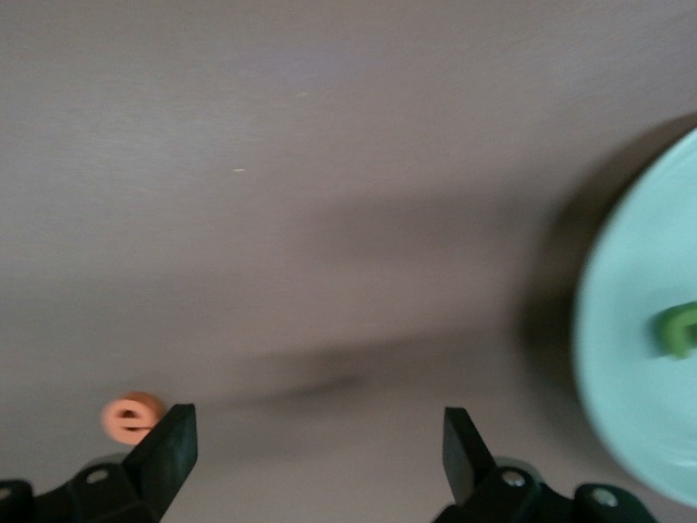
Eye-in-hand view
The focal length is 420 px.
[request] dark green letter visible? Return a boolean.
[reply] True
